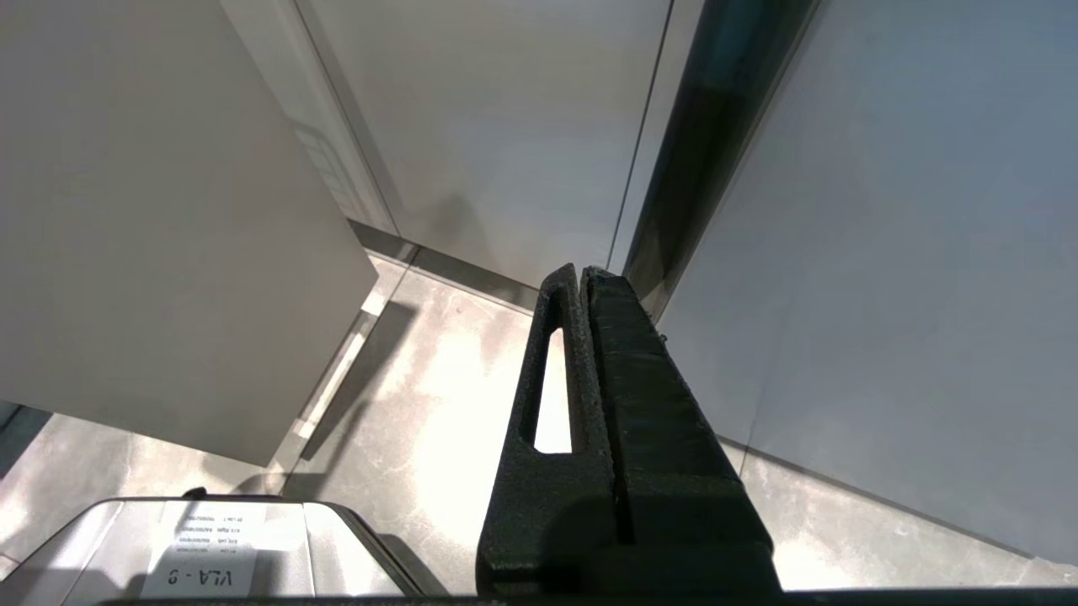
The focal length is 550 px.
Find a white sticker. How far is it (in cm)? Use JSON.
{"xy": [204, 554], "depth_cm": 50.6}
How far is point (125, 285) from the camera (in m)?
0.40
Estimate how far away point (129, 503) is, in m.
0.53
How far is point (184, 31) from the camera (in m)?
0.37
